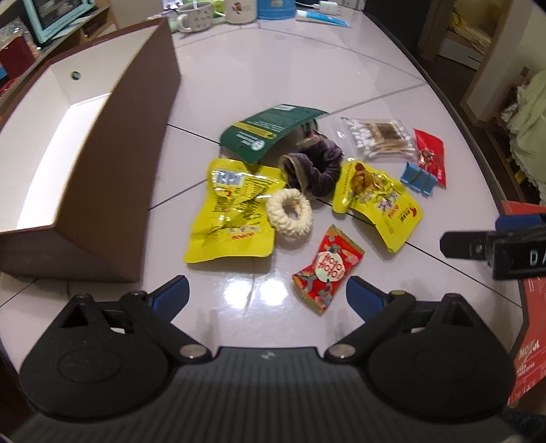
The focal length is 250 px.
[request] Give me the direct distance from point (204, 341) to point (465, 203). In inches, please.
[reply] ~13.3 inches
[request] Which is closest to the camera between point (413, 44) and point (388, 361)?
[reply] Point (388, 361) is nearer.
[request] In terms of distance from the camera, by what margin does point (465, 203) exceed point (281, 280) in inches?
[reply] Looks like 1.6 inches.
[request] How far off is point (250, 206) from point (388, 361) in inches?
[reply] Around 7.4 inches, point to point.
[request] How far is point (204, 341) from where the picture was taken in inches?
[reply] Point (204, 341) sits about 7.5 inches away.
